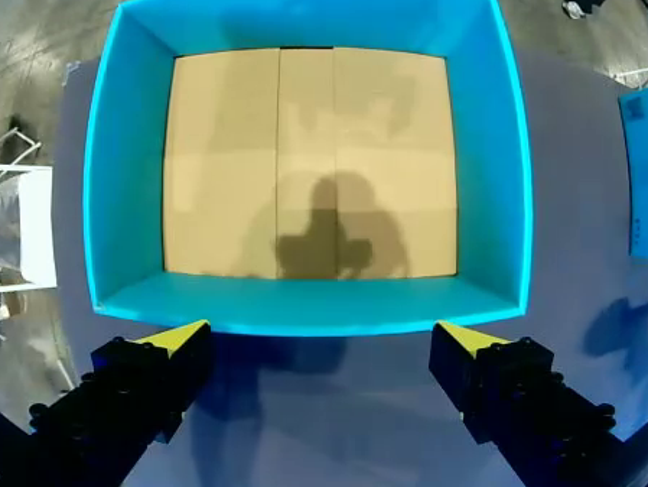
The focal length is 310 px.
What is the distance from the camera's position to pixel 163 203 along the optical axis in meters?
0.335

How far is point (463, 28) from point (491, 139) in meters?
0.132

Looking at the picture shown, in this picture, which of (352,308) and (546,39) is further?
(546,39)

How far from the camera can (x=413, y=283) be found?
1.034 feet

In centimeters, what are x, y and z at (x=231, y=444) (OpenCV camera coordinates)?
(-13.8, 31.0, 37.8)

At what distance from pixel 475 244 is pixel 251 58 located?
1.114 feet

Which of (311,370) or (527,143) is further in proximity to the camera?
(311,370)

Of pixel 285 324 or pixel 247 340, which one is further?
pixel 247 340

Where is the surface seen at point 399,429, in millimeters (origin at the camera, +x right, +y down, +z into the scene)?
(107, 273, 375)

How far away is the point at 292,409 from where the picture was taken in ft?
1.212

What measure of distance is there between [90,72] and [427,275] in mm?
569

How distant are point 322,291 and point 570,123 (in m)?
0.444

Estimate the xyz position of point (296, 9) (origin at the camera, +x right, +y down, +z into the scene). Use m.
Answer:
(-0.028, -0.231, 0.238)

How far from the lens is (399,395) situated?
36.8cm

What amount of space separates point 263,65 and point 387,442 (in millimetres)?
541

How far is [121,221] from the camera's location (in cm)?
25.3

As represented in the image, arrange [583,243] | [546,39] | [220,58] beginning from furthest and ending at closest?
[546,39], [583,243], [220,58]

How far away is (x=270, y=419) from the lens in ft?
1.219

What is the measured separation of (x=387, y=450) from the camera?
380mm

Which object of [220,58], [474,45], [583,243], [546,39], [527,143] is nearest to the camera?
[527,143]

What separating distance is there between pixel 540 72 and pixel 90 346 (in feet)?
2.685

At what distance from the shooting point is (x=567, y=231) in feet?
1.138

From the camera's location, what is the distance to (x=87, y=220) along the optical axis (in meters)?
0.202
